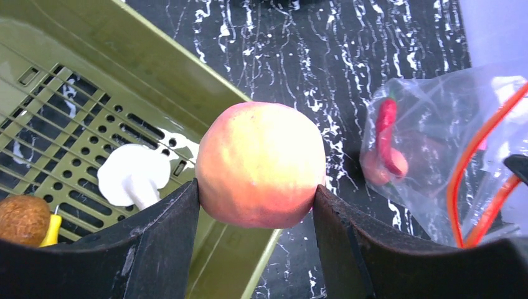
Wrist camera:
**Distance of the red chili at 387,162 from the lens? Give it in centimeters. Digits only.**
40.7

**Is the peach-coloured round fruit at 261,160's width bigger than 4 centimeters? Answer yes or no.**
Yes

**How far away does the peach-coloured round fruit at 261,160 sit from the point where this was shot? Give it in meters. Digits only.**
0.120

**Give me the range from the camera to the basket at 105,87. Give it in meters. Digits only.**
0.327

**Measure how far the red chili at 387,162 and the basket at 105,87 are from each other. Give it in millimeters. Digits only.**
402

